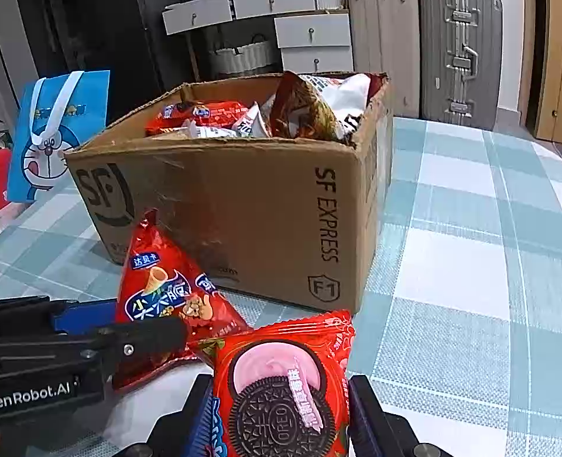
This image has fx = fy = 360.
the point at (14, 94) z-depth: 8.2 ft
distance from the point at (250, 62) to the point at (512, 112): 5.1 ft
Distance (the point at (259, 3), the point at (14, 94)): 8.2 ft
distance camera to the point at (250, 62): 5.9 ft
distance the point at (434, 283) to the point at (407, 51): 5.2 ft
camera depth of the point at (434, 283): 0.7 ft
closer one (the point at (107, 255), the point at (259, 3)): the point at (107, 255)
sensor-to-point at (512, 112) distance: 5.9 ft
